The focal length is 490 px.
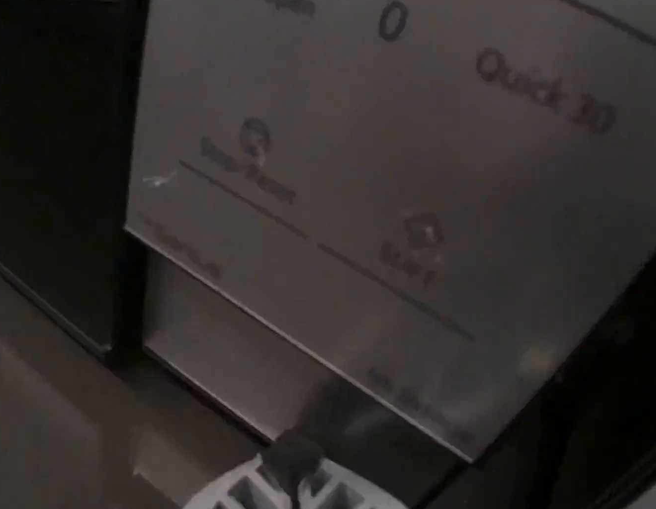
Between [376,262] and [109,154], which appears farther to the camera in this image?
[109,154]

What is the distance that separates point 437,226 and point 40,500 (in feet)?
0.35

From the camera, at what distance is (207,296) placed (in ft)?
0.34

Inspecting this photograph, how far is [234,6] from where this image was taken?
0.07 meters

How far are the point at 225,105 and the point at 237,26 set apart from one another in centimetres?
1.2

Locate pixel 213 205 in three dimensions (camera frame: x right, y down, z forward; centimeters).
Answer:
(-2.0, -0.9, 8.7)

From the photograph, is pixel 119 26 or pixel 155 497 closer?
pixel 119 26

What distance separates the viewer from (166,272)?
0.11 meters

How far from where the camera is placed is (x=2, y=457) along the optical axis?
102 mm

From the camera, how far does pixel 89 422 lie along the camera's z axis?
0.12m

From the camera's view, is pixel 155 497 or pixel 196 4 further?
pixel 155 497

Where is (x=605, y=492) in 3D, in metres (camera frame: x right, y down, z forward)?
(0.054, 0.044, 0.084)

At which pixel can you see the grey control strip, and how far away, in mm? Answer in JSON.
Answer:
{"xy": [389, 121], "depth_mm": 67}

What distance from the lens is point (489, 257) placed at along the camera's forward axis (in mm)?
66

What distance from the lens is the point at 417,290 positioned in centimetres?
7.3

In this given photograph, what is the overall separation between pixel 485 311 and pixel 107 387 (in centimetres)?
10.9

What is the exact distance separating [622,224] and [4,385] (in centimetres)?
14.4

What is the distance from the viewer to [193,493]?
0.364 feet
